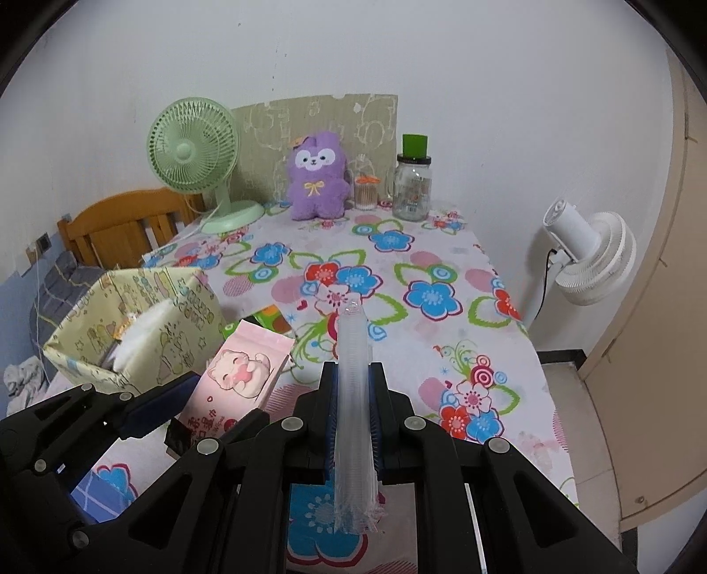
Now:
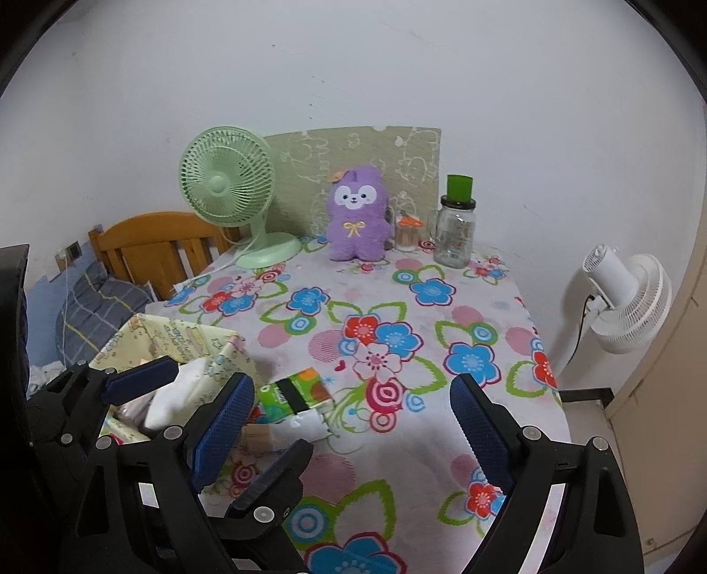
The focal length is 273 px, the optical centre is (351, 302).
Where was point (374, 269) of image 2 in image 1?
[334, 225]
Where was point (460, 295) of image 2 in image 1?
[418, 242]
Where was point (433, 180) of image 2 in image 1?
[391, 142]
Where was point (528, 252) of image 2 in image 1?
[487, 210]
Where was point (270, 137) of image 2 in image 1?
[234, 110]
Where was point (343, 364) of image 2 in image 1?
[305, 303]
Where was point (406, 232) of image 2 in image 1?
[364, 190]
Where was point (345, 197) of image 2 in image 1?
[305, 160]
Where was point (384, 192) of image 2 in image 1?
[342, 154]
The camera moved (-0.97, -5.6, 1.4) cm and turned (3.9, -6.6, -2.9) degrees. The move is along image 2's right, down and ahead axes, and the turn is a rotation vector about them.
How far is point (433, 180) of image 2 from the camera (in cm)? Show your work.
Same point in image 1: (391, 142)
Lens distortion: too large to triangulate
Estimated depth ≈ 57.5 cm
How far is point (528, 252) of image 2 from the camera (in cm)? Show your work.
Same point in image 1: (487, 210)
Lens distortion: too large to triangulate
Estimated depth ≈ 61.1 cm
